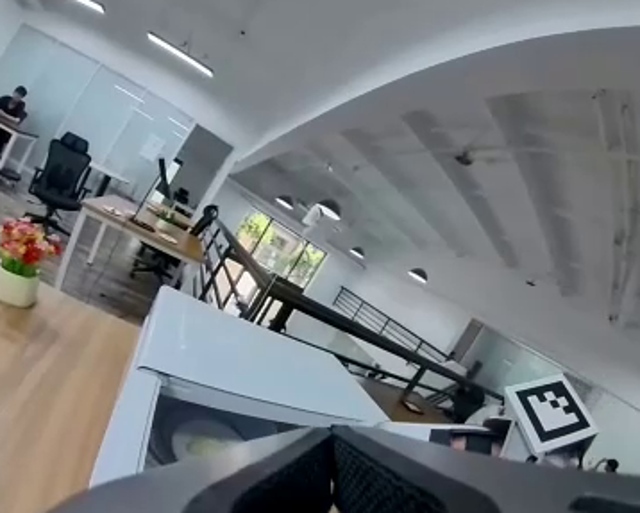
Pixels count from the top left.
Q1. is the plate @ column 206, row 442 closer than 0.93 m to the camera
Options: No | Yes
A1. Yes

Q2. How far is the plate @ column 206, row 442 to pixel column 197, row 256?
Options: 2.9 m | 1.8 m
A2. 1.8 m

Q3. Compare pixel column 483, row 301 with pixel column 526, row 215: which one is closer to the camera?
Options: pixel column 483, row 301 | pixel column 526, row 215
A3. pixel column 526, row 215

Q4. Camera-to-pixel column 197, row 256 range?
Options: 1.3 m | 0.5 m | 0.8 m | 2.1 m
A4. 2.1 m

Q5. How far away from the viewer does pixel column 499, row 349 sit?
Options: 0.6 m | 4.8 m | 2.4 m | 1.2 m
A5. 4.8 m

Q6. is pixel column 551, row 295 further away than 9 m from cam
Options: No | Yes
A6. No

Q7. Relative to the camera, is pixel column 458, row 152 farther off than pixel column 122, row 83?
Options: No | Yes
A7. No

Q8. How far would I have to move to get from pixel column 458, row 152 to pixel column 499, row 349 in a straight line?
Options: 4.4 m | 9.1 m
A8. 4.4 m

